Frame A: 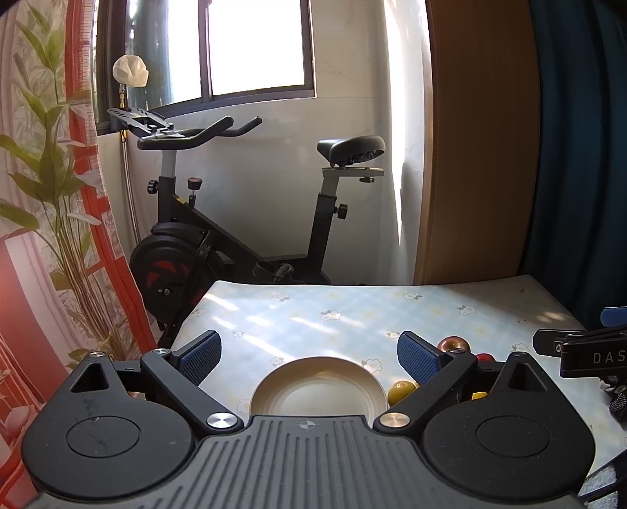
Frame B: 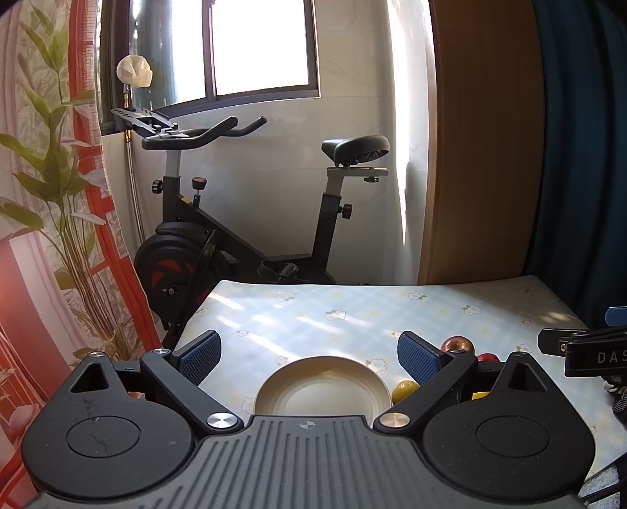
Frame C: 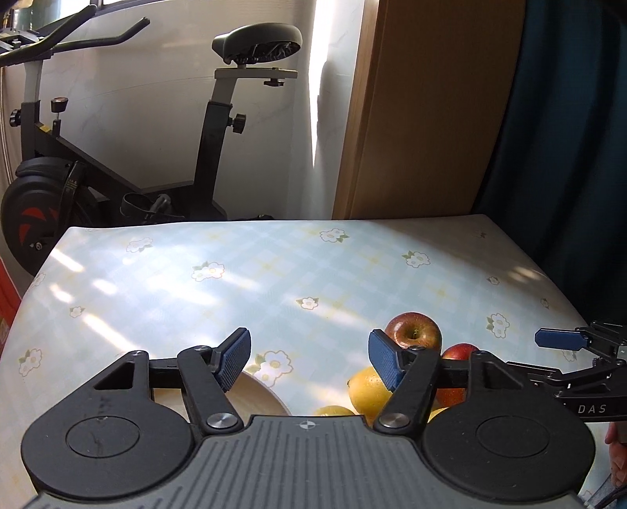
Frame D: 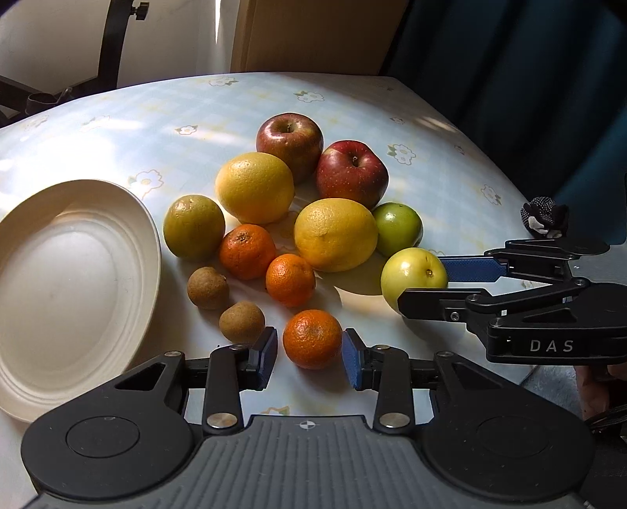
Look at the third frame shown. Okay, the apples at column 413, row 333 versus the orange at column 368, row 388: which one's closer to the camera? The orange.
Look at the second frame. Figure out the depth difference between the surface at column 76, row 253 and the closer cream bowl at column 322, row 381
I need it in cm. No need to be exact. Approx. 11 centimetres.
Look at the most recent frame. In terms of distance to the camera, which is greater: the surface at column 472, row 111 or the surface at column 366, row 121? The surface at column 472, row 111.
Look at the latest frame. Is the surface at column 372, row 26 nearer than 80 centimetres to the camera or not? Yep.
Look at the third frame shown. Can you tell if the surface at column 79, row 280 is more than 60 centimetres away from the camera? Nope.
